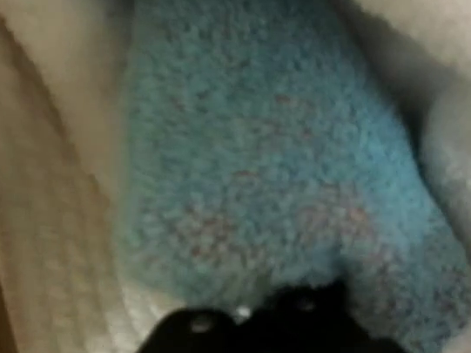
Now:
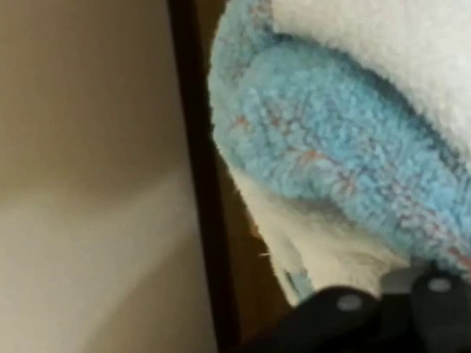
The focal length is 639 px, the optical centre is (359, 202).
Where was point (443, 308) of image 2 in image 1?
on the gripper
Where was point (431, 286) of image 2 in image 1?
on the gripper
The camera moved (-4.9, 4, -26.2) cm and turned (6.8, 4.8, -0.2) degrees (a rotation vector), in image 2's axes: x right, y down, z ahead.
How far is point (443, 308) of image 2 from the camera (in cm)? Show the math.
Match in image 1: it moves with the camera, so can't triangulate
Depth by eye ≈ 12.2 cm
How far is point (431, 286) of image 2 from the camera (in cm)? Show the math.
Match in image 1: it moves with the camera, so can't triangulate
Depth by eye ≈ 12.9 cm
